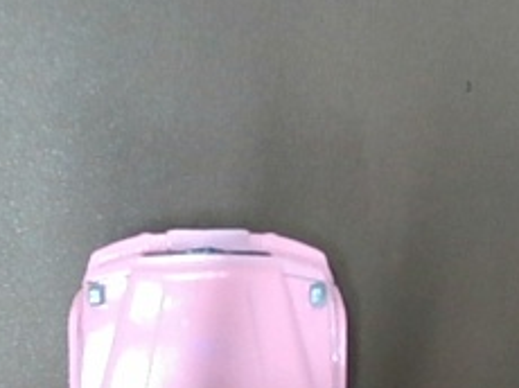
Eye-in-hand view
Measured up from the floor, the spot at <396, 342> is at 0.000 meters.
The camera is 0.180 meters above the floor.
